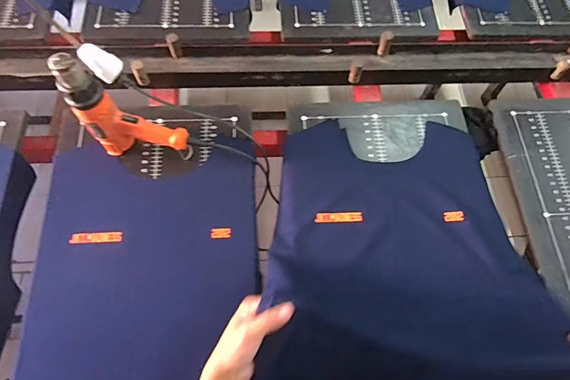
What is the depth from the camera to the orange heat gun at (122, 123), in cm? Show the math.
Edge pixels: (47, 60), (191, 155)
Physical size across the line of sight ≈ 31.8 cm
Size in pixels = √((191 − 47)² + (155 − 60)²) = 173 px
Focal length ≈ 370 px
Distance from the camera = focal length × physical size ÷ size in pixels = 370 × 31.8 ÷ 173 = 68.0 cm
